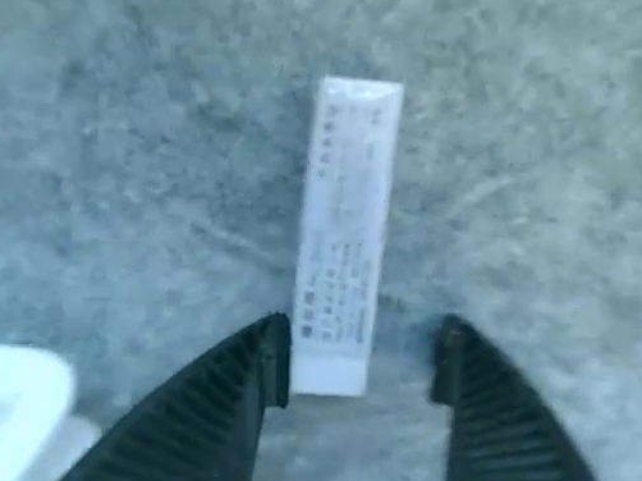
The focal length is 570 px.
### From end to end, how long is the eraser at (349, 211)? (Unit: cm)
6.8 centimetres

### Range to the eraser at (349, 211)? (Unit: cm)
12.2 centimetres

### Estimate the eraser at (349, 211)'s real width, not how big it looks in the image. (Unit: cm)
1.8 centimetres

